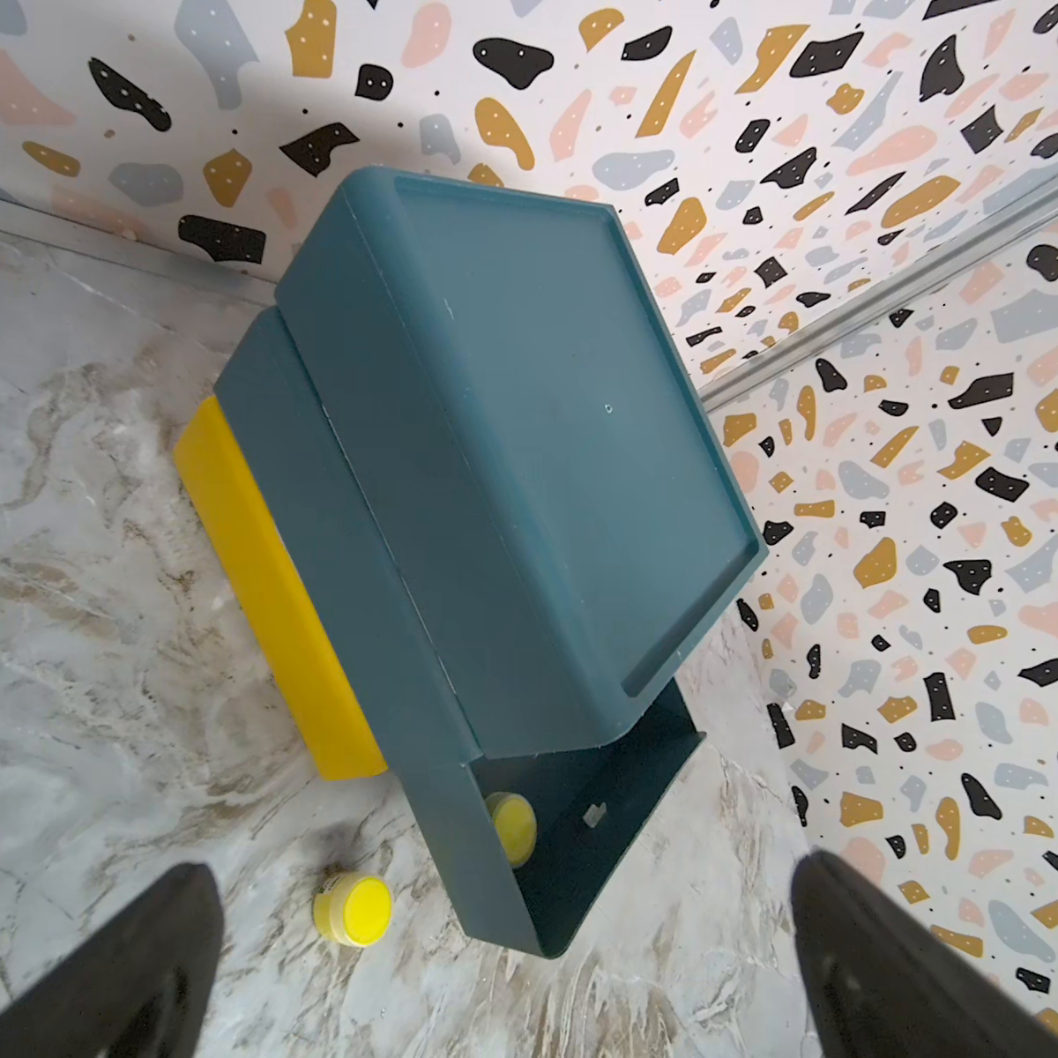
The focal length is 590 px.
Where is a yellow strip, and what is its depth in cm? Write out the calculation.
Location: (217, 475)
Opposite edges: (191, 421), (357, 777)
Span in the image = sqrt((357 - 191)^2 + (777 - 421)^2) = 393 px
Physical span ≈ 19.4 cm
Distance = focal length * physical span / span in the image = 590 * 19.4 / 393 = 29.1 cm
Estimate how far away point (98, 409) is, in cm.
33.3
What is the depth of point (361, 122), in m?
0.360
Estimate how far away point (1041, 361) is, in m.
0.620
